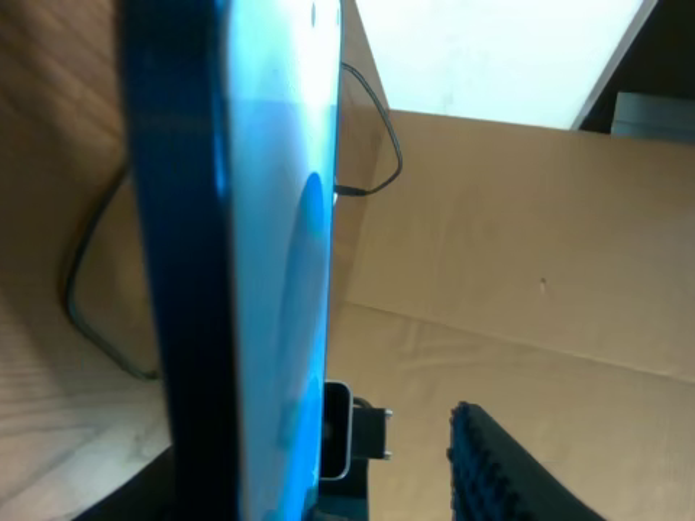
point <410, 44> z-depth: 29.0 inches
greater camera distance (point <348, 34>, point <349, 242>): Point <349, 242>
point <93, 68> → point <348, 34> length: 18.1 inches
